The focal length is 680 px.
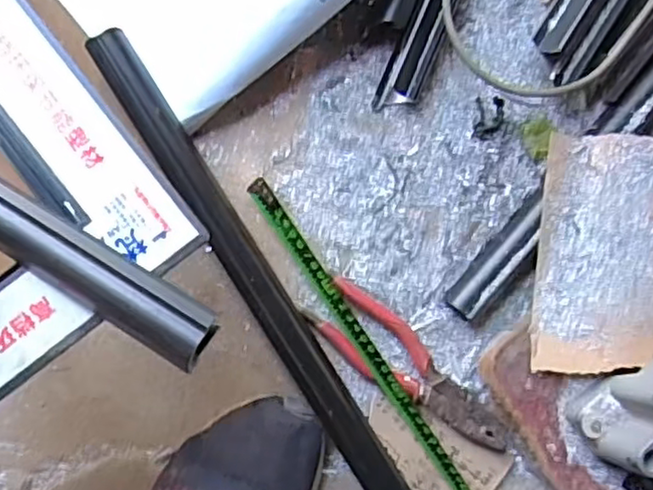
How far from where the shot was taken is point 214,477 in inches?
18.98

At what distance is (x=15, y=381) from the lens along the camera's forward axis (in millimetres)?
332

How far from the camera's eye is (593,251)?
0.544 metres

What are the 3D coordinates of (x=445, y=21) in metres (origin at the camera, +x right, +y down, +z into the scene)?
(0.093, -0.174, 0.552)

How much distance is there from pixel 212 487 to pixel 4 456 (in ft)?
0.585

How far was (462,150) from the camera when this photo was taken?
22.26 inches

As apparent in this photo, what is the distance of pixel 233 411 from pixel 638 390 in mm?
304

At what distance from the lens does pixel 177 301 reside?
31.0 cm

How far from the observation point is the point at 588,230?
54.7 cm

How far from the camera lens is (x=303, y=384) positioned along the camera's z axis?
0.517 m

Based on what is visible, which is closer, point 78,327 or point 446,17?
point 78,327

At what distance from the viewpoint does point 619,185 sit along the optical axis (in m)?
0.554

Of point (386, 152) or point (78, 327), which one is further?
point (386, 152)

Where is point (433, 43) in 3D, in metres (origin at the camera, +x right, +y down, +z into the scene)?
(0.084, -0.158, 0.554)

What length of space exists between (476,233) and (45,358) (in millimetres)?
357

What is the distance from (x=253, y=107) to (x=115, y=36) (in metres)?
0.116

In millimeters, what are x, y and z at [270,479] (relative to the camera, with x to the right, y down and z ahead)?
(-41, 174, 487)

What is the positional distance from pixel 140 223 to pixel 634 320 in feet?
1.286

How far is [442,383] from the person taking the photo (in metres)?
0.543

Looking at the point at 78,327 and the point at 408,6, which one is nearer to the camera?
the point at 78,327

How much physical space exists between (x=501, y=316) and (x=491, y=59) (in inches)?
8.29
